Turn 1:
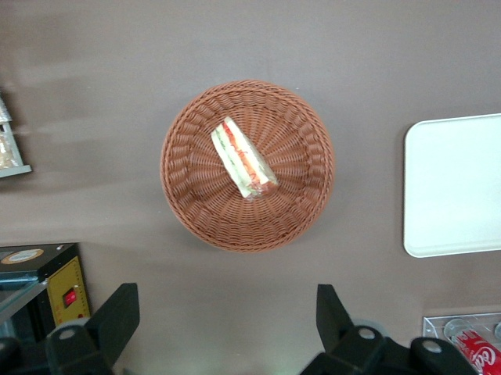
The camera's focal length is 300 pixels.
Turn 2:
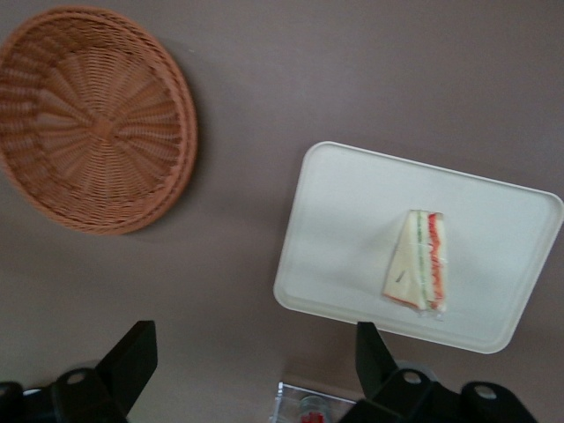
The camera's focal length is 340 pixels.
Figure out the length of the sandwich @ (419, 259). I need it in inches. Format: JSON {"estimate_in": 6}
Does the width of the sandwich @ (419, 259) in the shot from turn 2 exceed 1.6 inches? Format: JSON {"estimate": true}
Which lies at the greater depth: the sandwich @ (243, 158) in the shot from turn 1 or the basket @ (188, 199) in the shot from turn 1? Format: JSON {"estimate": "basket"}
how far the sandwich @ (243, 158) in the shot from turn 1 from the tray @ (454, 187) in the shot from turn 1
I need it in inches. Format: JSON {"estimate_in": 16}
